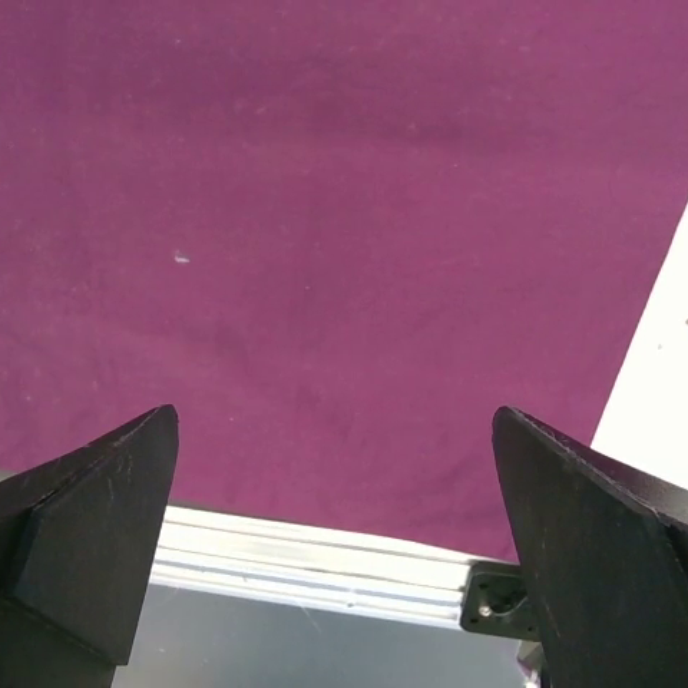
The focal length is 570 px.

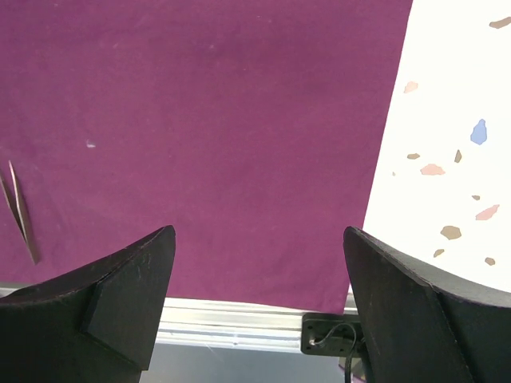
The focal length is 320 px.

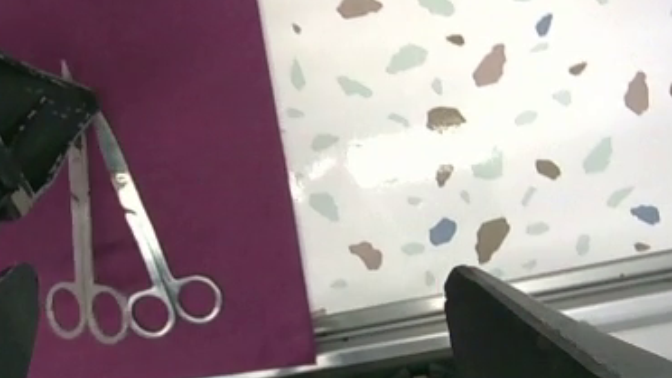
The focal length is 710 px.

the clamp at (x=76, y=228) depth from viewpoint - 37.8 cm
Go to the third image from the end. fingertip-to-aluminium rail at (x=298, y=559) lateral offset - left 3.0 cm
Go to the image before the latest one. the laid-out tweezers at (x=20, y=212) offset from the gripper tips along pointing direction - 11.3 cm
